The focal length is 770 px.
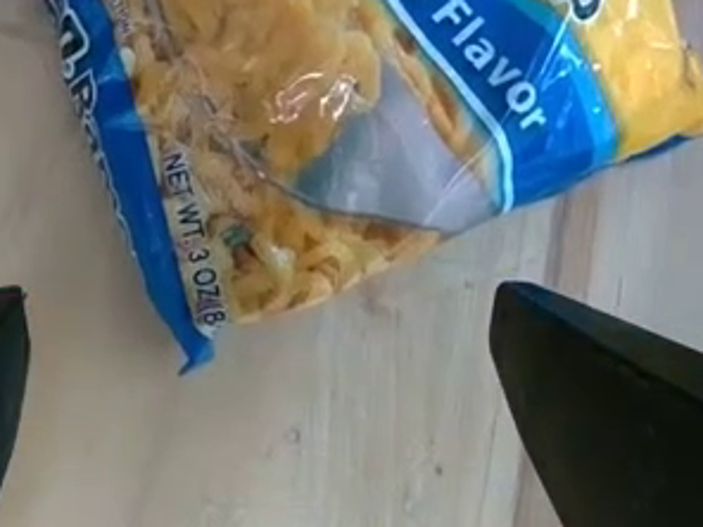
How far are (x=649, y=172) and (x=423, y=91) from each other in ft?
0.241

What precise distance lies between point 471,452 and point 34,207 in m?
0.094

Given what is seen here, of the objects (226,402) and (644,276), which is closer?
(226,402)

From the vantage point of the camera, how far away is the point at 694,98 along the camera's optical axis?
141mm

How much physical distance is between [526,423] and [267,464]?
0.179 feet

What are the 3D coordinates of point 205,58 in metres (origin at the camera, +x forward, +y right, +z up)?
(0.116, -0.023, 0.032)

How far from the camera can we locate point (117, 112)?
0.395ft

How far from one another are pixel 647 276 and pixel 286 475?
8.5cm

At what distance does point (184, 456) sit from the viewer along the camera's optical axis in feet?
0.455

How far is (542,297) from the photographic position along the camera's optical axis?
10.7 cm

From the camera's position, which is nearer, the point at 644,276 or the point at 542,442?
the point at 542,442

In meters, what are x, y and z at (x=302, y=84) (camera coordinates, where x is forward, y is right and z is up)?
(0.116, -0.008, 0.027)

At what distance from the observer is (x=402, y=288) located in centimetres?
15.4

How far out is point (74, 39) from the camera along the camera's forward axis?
0.405 ft

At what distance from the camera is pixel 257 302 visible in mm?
119

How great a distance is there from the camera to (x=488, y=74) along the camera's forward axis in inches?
4.85

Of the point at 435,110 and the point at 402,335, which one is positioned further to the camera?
the point at 402,335

